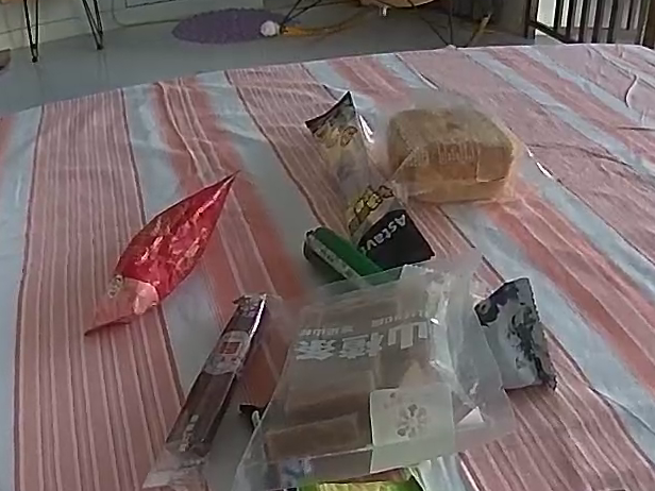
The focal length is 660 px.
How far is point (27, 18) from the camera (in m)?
2.284
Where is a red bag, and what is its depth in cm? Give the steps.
Location: (164, 250)
Edge pixels: (136, 234), (187, 275)
Size in pixels = √((187 - 136)² + (275 - 234)²) = 65 px
Real size ≈ 3.4 cm
Distance from the camera = focal length · real size / size in pixels = 660 · 3.4 / 65 = 34.5 cm
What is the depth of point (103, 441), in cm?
27.0
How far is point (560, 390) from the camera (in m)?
0.281
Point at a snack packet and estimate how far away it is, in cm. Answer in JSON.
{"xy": [382, 225], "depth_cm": 35.5}
